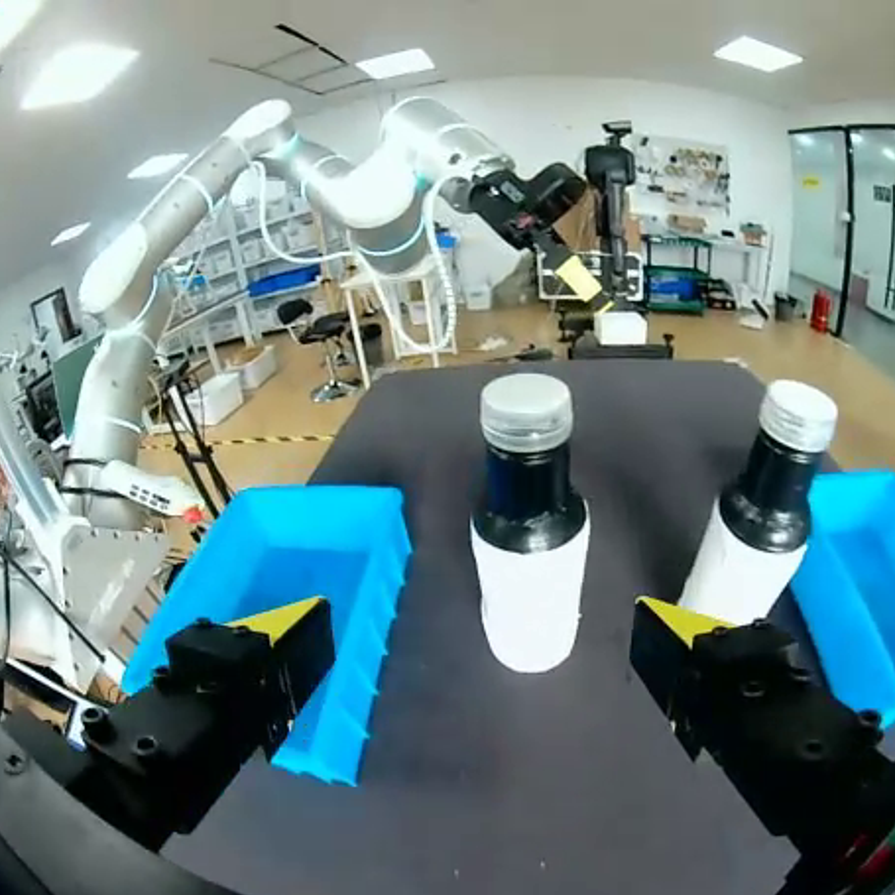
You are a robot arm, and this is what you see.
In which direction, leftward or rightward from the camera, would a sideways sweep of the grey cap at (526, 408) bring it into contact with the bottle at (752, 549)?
rightward
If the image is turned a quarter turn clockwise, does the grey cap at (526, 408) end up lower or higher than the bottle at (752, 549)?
higher
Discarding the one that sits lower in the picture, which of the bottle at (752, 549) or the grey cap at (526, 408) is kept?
the grey cap
